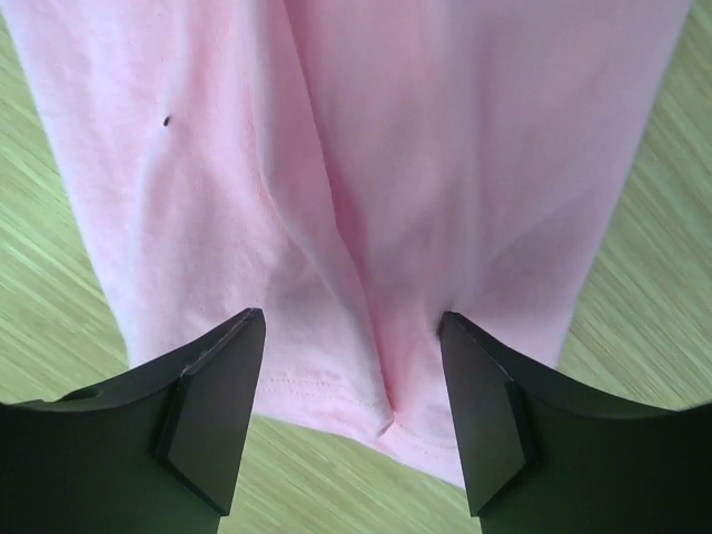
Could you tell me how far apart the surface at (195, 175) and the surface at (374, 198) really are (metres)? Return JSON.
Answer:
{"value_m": 0.063}
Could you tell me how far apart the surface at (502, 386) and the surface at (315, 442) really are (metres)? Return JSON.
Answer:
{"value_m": 0.155}
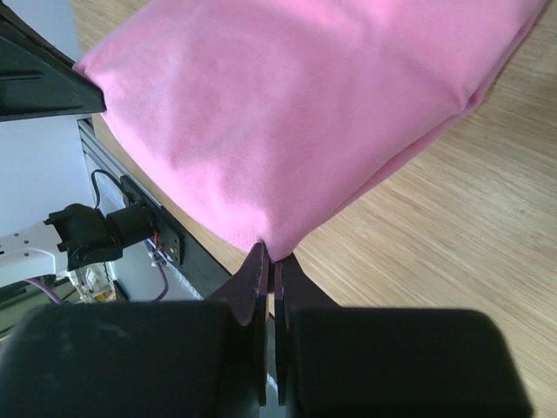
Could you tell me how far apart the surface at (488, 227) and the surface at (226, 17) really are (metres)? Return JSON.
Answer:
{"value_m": 0.198}
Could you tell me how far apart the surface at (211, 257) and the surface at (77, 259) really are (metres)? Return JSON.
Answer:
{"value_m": 0.194}
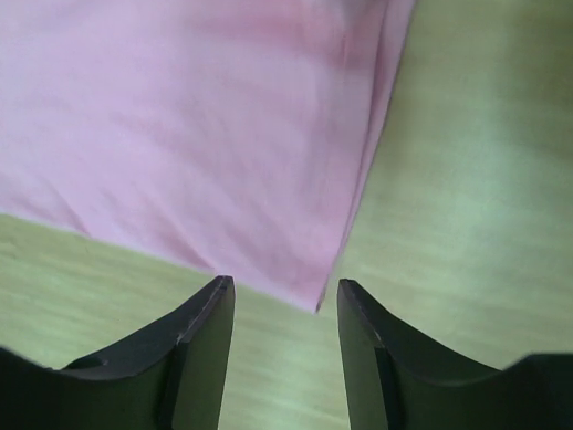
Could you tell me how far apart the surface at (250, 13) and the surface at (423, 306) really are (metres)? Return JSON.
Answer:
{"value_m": 0.166}
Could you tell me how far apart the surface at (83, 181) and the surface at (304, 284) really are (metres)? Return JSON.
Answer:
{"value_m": 0.140}
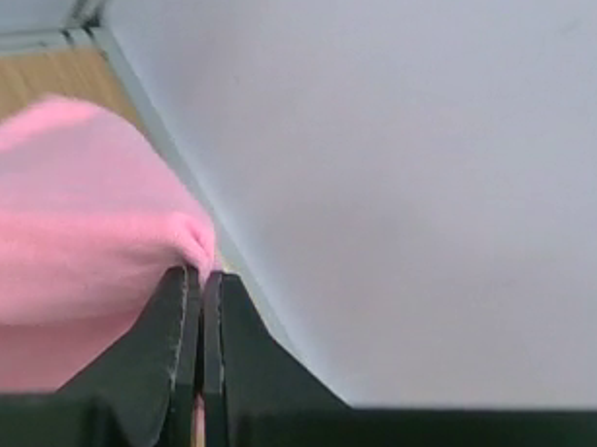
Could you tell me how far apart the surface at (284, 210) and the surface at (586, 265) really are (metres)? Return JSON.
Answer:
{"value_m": 0.282}
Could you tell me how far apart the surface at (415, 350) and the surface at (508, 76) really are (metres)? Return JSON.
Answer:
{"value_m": 0.242}
